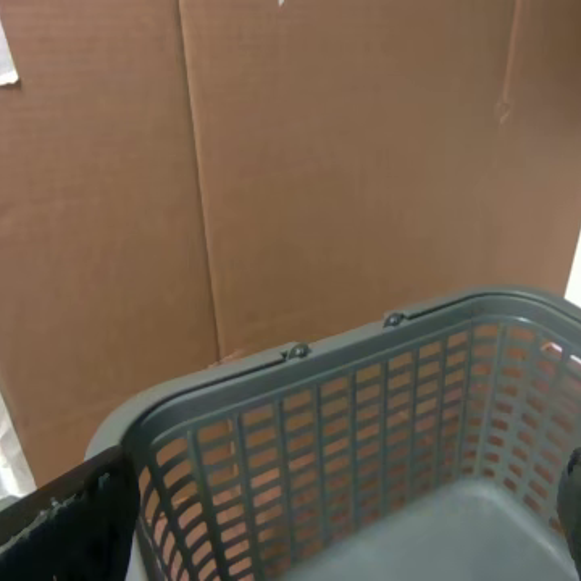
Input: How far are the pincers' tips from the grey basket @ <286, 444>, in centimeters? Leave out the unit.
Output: 35.3
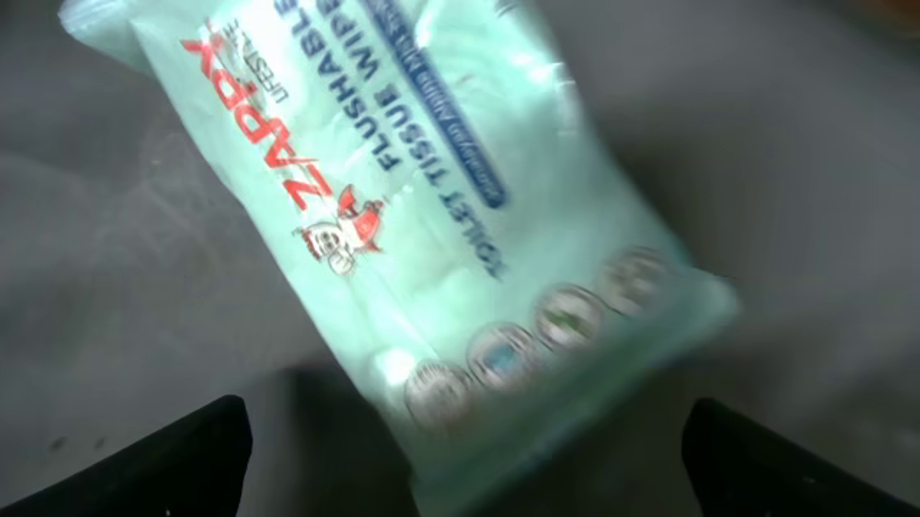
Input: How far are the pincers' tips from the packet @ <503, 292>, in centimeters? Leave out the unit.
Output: 2.9
